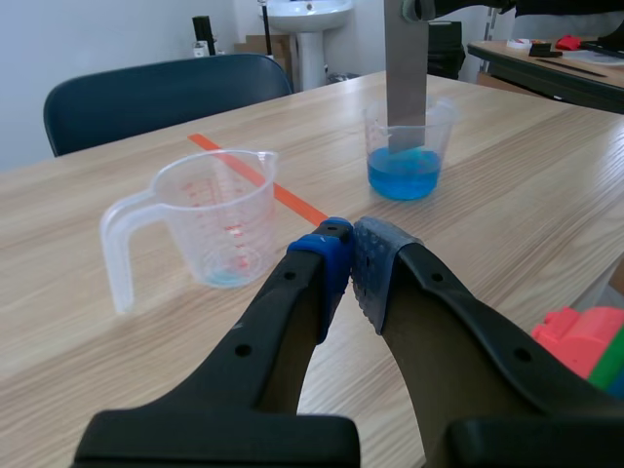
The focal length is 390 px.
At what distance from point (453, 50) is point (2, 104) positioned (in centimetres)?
249.8

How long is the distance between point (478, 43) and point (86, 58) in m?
1.850

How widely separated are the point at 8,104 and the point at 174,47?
0.939 meters

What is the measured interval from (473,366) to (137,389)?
22.8cm

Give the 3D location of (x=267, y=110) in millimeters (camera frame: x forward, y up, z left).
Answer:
(676, 230, 84)

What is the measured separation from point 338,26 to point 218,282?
9.416ft

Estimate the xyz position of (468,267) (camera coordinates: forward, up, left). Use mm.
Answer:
(319, -22, -127)

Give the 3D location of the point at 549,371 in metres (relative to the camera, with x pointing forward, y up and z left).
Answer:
(0.062, -0.022, -0.038)

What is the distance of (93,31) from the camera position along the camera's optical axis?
1897 mm

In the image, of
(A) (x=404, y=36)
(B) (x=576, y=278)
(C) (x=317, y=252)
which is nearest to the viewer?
(C) (x=317, y=252)

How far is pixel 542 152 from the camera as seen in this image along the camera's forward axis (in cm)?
49.5

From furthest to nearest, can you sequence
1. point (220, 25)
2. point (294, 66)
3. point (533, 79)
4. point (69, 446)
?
1. point (294, 66)
2. point (220, 25)
3. point (533, 79)
4. point (69, 446)

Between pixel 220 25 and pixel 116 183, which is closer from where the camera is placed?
pixel 116 183

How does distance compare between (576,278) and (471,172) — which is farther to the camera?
(471,172)

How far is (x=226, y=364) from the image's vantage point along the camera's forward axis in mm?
67

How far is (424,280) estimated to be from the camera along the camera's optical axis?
3.55 inches

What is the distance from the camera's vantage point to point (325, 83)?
2.782 metres

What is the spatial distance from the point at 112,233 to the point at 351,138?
1.249 ft

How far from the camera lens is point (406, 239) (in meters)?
0.109

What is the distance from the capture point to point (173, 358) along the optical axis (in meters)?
0.255

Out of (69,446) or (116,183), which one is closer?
(69,446)

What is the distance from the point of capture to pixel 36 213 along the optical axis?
0.419m

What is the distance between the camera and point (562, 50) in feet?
3.218
